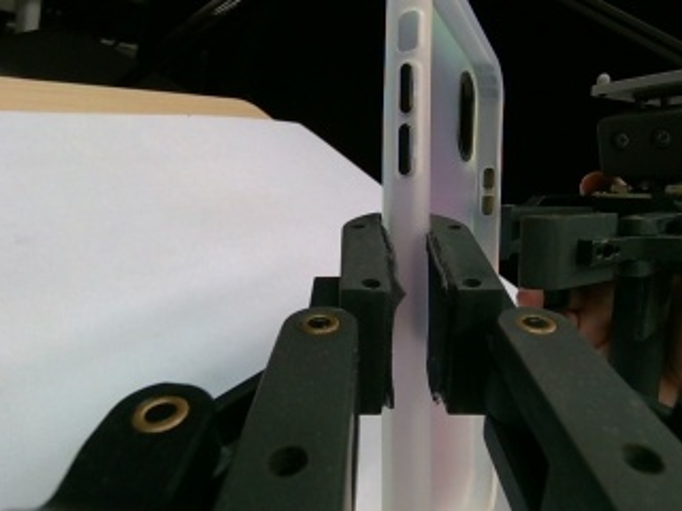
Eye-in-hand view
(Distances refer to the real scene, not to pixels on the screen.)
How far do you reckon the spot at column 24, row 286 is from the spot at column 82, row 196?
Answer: Approximately 9.6 centimetres.
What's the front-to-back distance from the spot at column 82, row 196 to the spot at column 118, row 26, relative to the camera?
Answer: The gap is 170.3 centimetres.
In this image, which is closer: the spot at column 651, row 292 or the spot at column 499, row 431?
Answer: The spot at column 499, row 431, by the look of it.
